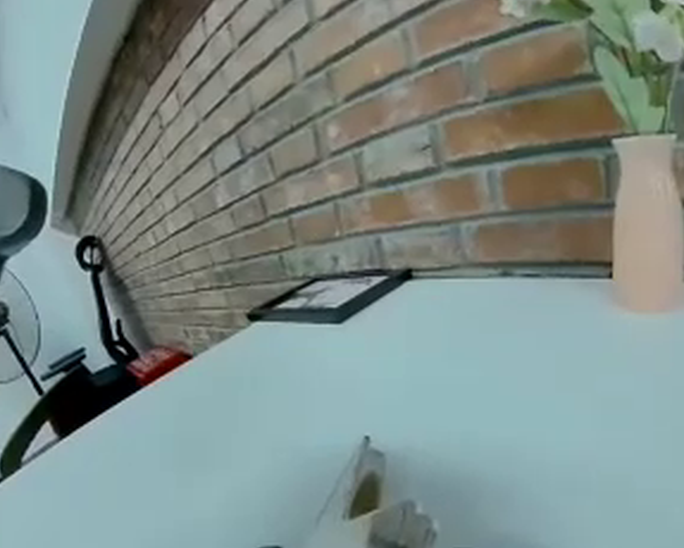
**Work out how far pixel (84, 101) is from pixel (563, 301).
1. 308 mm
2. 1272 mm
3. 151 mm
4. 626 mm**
2

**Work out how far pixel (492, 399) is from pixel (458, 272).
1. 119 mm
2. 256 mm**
2

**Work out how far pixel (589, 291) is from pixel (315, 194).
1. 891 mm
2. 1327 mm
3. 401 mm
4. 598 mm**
3

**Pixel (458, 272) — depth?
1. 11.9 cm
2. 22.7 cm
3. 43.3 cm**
3

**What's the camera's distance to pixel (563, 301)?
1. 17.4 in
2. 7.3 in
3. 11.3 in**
3

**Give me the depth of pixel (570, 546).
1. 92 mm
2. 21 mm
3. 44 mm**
1

